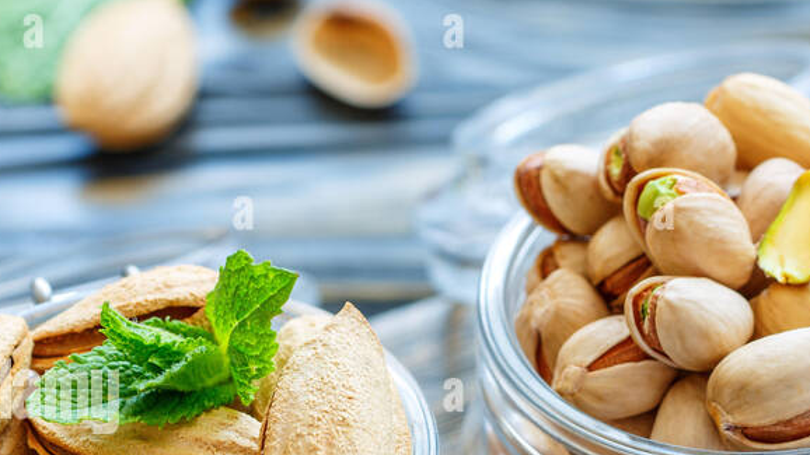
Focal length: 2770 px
The mint sprig at <173, 356>: how long? Approximately 4.1 cm
In this picture, how far from the camera is the mint sprig at <173, 356>? Approximately 38.8 cm
